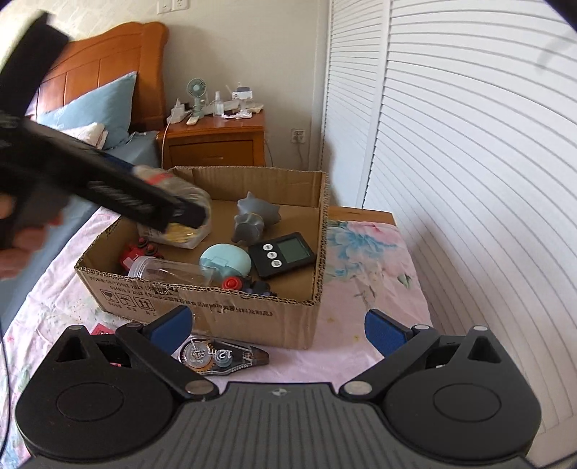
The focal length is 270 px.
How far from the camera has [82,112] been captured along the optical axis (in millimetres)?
886

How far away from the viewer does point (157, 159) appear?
106.2cm

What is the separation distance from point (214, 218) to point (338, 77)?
1.001m

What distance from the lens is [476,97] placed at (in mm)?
271

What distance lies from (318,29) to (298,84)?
0.344 metres

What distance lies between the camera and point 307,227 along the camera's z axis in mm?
376

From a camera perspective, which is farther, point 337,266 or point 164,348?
point 337,266

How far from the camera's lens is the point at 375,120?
2.097 ft

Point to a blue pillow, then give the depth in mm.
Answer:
(97, 105), 892 mm

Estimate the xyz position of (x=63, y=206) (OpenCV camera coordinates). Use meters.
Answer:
(-0.138, -0.026, 0.130)

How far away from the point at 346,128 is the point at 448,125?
0.686 metres

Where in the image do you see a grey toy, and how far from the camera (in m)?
(252, 220), 0.315 m

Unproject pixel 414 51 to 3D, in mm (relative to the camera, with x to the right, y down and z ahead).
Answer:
(279, -404, 392)

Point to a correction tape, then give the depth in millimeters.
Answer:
(224, 355), 232 millimeters

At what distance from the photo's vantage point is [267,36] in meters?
1.065

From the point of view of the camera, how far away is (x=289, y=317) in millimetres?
207

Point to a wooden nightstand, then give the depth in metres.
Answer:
(216, 141), 1.052 metres

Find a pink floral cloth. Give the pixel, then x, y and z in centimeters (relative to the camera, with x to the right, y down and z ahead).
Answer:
(364, 253), at (11.6, 0.8, 35.0)

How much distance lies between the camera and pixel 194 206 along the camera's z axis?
0.179 meters

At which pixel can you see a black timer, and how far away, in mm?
(285, 254), 309 mm

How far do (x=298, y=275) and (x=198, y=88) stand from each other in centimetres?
117.5

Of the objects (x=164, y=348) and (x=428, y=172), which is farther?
(x=428, y=172)

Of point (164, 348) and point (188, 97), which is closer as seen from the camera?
point (164, 348)
